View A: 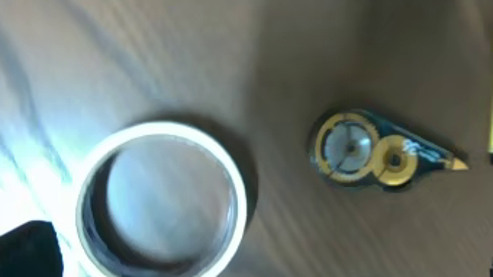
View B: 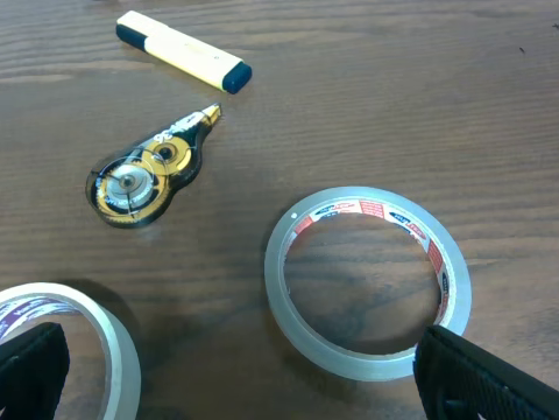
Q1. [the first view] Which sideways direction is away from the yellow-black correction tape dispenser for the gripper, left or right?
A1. Left.

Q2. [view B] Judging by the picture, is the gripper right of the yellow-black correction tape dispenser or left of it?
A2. Right.

